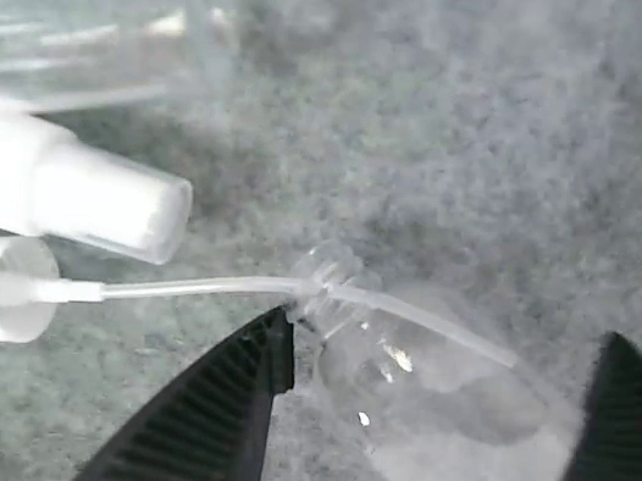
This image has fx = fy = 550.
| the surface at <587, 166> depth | 12 centimeters. |
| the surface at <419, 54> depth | 11 centimeters. |
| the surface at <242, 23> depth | 11 centimeters. |
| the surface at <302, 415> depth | 16 centimeters. |
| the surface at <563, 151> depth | 12 centimeters. |
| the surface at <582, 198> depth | 12 centimeters. |
